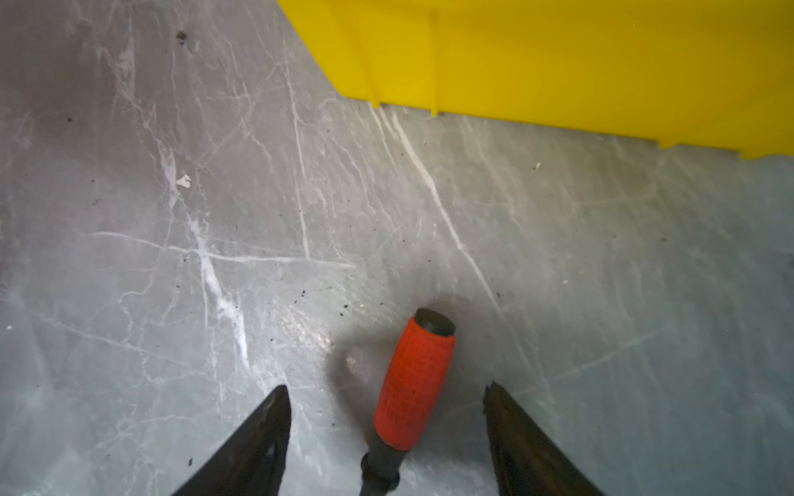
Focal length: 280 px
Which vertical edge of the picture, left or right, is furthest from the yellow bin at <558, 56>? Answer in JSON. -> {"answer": "left"}
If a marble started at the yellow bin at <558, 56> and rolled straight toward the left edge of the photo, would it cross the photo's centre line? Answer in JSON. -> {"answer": "yes"}
